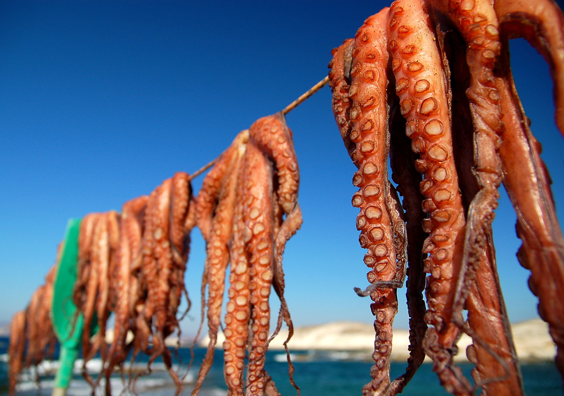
Prompt: What is the distance between the camera and the green plastic object?
Response: Approximately 1.71 m

